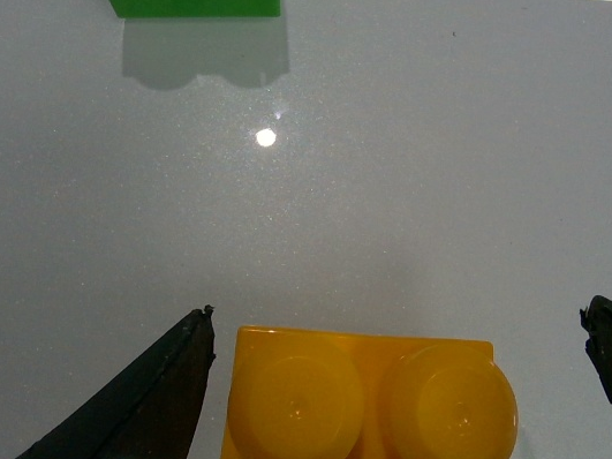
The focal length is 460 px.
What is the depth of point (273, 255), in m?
0.16
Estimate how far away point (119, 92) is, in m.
0.17
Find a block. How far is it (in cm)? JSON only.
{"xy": [324, 403], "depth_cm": 8.8}
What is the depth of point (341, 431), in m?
0.09
